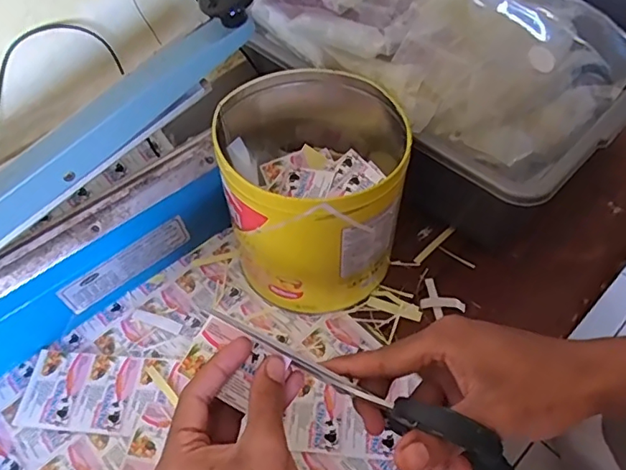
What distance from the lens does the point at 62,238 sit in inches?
17.65

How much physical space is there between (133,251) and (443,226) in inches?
11.76

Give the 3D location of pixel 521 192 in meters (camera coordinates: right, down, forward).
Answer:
(0.157, -0.032, 0.399)

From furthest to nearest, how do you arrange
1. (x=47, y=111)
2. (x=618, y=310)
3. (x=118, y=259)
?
1. (x=618, y=310)
2. (x=47, y=111)
3. (x=118, y=259)

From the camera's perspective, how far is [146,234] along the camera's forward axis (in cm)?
48.7

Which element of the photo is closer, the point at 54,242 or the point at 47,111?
the point at 54,242

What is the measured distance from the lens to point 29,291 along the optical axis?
449 millimetres

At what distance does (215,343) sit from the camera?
0.35 metres

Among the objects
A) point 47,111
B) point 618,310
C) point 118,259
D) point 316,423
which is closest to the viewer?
point 316,423

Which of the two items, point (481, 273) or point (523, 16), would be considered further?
point (481, 273)

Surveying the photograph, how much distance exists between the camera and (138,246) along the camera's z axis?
485mm

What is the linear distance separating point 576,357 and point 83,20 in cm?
52.3

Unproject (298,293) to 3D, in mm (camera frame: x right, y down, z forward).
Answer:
(-13, 50, 454)

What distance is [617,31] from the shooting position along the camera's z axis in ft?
1.54

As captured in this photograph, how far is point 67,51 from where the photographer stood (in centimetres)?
52.6

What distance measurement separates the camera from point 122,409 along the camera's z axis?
440 millimetres

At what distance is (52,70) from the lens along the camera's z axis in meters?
0.53

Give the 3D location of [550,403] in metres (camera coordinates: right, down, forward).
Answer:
(0.128, 0.090, 0.284)

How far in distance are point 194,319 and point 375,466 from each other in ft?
0.67

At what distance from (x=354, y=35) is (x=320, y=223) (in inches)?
7.22

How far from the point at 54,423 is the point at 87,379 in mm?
42

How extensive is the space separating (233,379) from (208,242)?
0.22 metres
